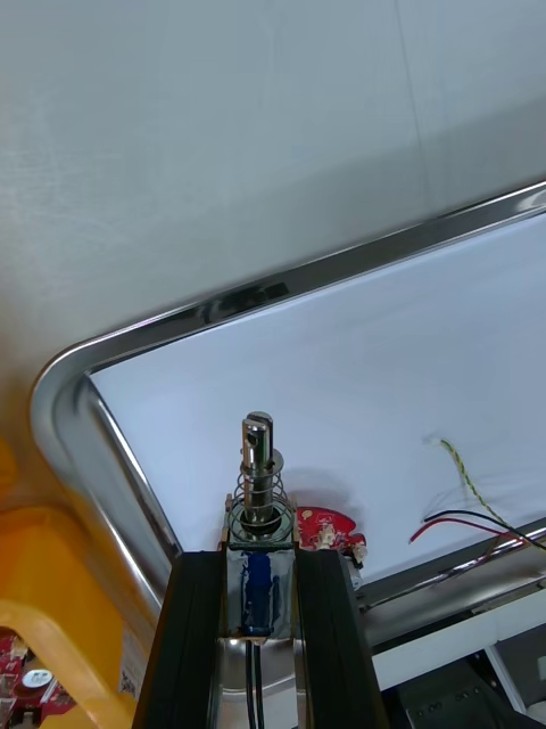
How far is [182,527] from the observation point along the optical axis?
0.845 feet

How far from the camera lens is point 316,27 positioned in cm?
18.2

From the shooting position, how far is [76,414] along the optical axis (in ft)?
0.67

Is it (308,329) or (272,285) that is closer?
(272,285)

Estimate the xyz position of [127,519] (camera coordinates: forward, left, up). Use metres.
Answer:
(0.228, 0.069, -0.085)

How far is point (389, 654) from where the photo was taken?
1.121 feet

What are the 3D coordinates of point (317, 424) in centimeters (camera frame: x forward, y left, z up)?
(24.8, -3.1, -3.9)

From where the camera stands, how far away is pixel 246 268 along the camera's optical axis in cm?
21.2

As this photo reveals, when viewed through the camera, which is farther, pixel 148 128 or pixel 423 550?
pixel 423 550

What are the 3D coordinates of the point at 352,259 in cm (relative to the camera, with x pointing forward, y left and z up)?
(18.8, -3.8, 4.0)

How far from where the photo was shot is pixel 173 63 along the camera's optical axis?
0.18 metres

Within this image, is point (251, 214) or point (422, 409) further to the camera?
point (422, 409)

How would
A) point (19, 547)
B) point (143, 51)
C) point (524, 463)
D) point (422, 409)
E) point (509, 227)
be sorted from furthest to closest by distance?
point (524, 463) → point (422, 409) → point (509, 227) → point (19, 547) → point (143, 51)

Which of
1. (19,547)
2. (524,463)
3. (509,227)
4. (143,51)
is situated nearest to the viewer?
(143,51)

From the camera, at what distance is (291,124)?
0.19 meters

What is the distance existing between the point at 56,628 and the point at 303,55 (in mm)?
260

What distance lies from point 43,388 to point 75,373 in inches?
0.56

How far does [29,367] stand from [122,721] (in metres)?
0.18

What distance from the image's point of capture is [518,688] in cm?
59.5

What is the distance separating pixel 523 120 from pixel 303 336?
14.7cm

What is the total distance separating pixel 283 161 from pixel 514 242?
0.420ft

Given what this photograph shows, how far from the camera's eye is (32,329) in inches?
8.07

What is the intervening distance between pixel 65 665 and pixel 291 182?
0.24 meters
